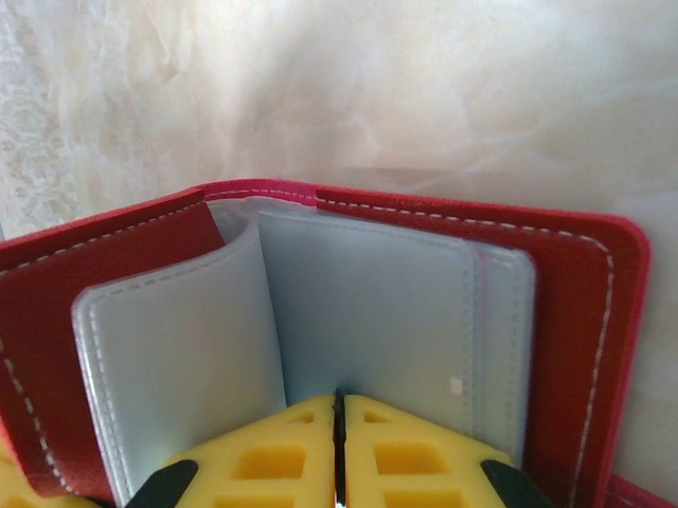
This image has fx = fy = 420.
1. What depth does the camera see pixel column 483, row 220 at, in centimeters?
Roughly 6.5 cm.
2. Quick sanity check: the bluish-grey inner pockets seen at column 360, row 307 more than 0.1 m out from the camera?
No
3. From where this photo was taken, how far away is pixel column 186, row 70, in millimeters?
It's roughly 120 mm from the lens.
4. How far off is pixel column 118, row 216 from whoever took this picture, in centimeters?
About 7.0 cm from the camera.
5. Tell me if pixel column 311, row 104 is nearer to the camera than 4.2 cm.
No
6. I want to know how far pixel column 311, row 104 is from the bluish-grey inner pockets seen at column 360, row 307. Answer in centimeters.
Around 4.5 cm, point to point.
